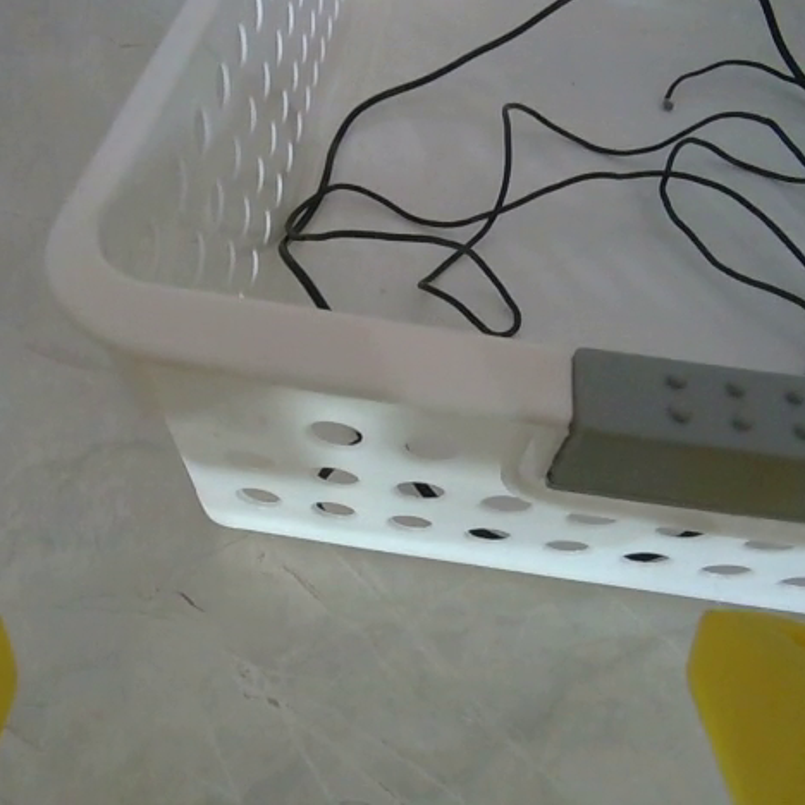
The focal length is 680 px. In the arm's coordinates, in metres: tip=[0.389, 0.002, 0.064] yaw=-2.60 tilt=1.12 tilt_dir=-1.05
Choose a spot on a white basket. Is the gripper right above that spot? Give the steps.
White basket: pixel (135, 233)
Spot straight below the gripper: (337, 723)
Gap right in the picture: about -0.035 m
Gap up in the picture: about 0.056 m
Picture right, in the arm's axes = (cos(yaw), sin(yaw)) = (cos(-2.60), sin(-2.60)) = (-0.857, -0.516)
Picture up, in the arm's axes = (-sin(yaw), cos(yaw)) = (0.516, -0.857)
Move = gap right * picture right + gap up * picture up = -0.035 * (-0.857, -0.516) + 0.056 * (0.516, -0.857) = (0.059, -0.030) m
Goal = tip + move = (0.389, 0.002) + (0.059, -0.030) = (0.448, -0.028) m
Length of the move = sqrt(0.059^2 + (-0.030)^2) = 0.066 m
Lined up (within 0.02 m)? 0.066 >= 0.02, so no
